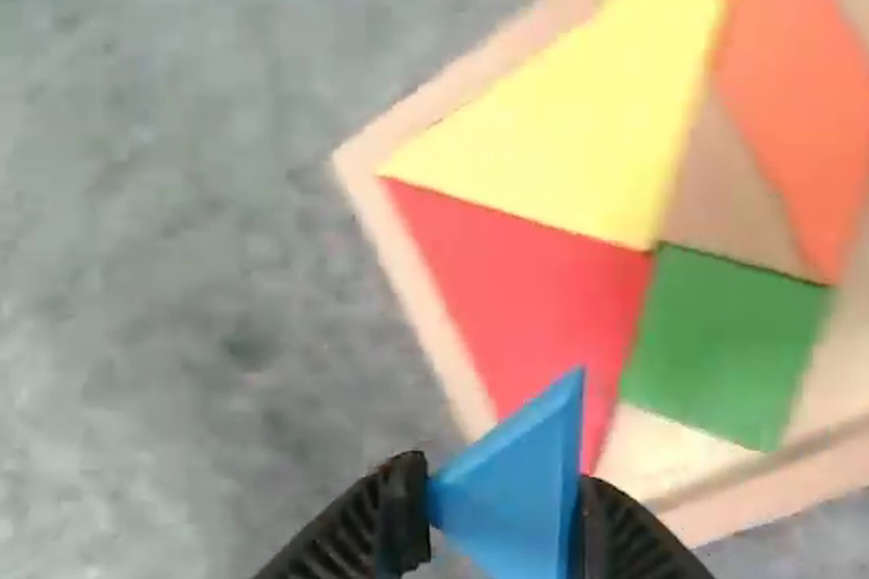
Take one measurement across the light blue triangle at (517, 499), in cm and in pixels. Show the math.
True size: about 2.5 cm
Edges: (428, 497), (578, 502)
Size in the image = sqrt((578 - 428)^2 + (502 - 497)^2) = 150 px
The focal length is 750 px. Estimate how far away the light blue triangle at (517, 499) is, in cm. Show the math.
Distance from the camera = focal length * true size / size in the image = 750 * 2.5 / 150 = 12.5 cm
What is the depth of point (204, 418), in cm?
25.2
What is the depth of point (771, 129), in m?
0.163
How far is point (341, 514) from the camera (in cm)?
11.2
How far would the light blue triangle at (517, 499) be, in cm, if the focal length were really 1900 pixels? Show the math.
Distance from the camera = focal length * true size / size in the image = 1900 * 2.5 / 150 = 31.7 cm
